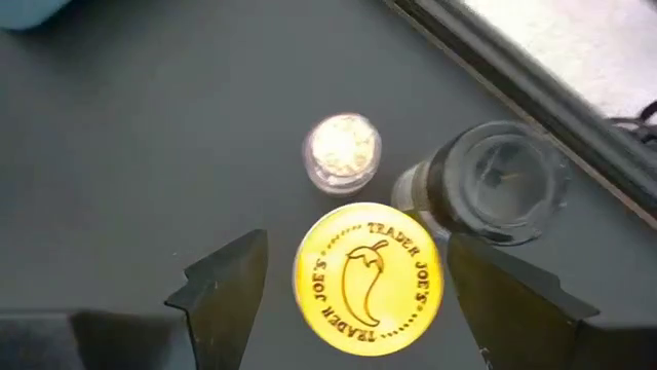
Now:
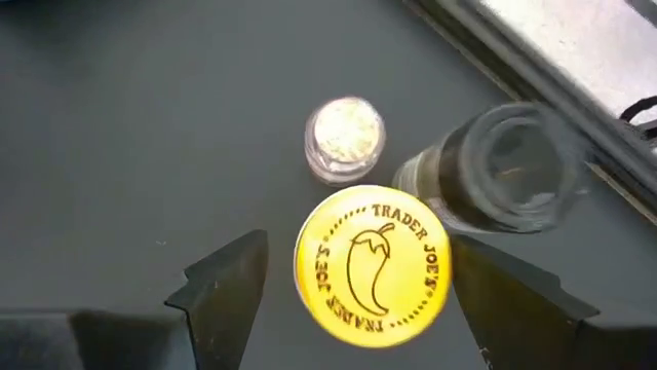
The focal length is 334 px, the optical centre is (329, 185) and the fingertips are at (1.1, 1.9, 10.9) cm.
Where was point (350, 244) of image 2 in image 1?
[346, 258]
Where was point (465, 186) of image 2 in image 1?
[451, 202]
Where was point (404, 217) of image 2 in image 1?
[398, 235]
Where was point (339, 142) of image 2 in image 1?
[335, 157]
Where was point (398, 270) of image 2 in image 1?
[391, 284]
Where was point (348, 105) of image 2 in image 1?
[345, 121]
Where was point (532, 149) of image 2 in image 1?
[517, 164]
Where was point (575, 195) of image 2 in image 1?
[557, 208]
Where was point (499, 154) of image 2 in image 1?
[484, 170]
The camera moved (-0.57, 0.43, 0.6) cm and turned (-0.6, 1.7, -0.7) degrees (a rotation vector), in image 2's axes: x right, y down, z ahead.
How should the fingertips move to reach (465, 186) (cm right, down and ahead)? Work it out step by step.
In image 1: (451, 202)
Lens distortion: small
With the camera's turn undone = (451, 202) rotated by (0.6, -1.7, 0.7) degrees = (440, 200)
Disparity in x = 440 - 465 = -25 px
Pixels from centre = 440 - 329 = 111 px
Depth = (focal length * move right - pixels from centre * move ahead) / disparity = (334 * (-0.57) - 111 * 0.6) / (-25) = (-190.38 - 66.6) / (-25) = -256.98 / (-25) = 10.3 cm
Right of the camera = (x - centre x) * depth / focal length = (465 - 329) * 10.3 / 334 = 4.2 cm
Down from the camera = (y - centre y) * depth / focal length = (186 - 185) * 10.3 / 334 = 0.0 cm
Offset = (right, down, depth) - fingertips = (4.2, 0.0, 10.3) - (1.1, 1.9, 10.9) = (3.1, -1.9, -0.6) cm
Would the fingertips close on that exact spot? no
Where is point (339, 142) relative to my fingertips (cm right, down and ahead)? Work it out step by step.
In image 1: (335, 157)
Lens distortion: small, but the shift is too small to rely on once the turn is undone
Depth by eye: about 14.7 cm
Right of the camera = (x - centre x) * depth / focal length = (339 - 329) * 14.7 / 334 = 0.4 cm
Down from the camera = (y - centre y) * depth / focal length = (142 - 185) * 14.7 / 334 = -1.9 cm
Offset = (right, down, depth) - fingertips = (0.4, -1.9, 14.7) - (1.1, 1.9, 10.9) = (-0.7, -3.8, 3.8) cm
Would the fingertips close on that exact spot? no
